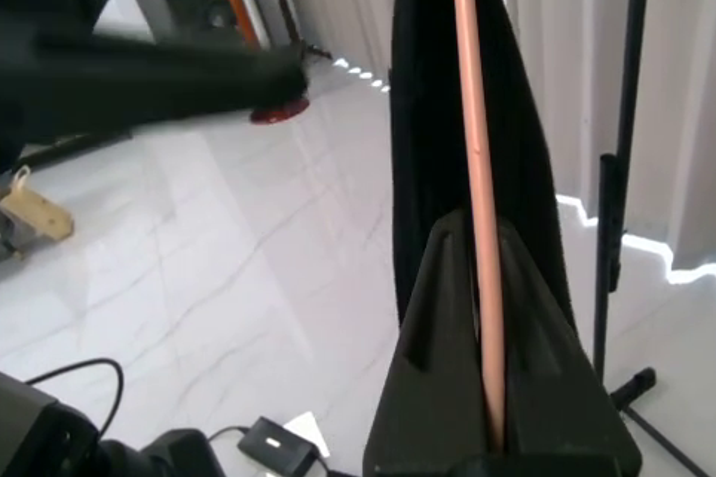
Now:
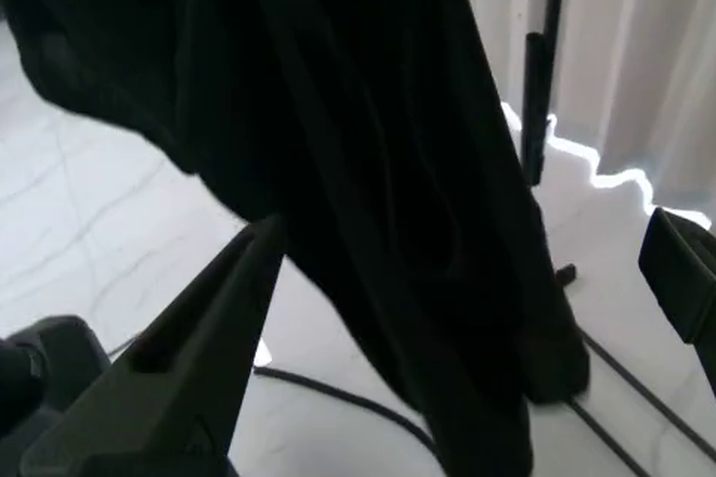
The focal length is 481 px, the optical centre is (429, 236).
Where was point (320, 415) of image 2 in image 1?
out of view
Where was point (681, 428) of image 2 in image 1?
out of view
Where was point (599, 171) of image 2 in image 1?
[674, 267]
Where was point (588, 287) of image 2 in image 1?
[670, 392]
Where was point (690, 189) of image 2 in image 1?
out of view
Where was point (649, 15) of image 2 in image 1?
[714, 118]
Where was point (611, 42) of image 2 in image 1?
[675, 142]
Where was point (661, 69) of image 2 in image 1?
out of view
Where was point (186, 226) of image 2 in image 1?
[266, 325]
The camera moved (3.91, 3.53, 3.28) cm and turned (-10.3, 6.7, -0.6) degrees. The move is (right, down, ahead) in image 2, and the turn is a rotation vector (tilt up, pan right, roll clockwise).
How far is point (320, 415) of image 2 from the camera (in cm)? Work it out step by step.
Match in image 1: out of view, so can't triangulate
Depth ≈ 107.3 cm
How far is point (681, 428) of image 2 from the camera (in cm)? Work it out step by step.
Match in image 1: out of view, so can't triangulate
Depth ≈ 98.5 cm
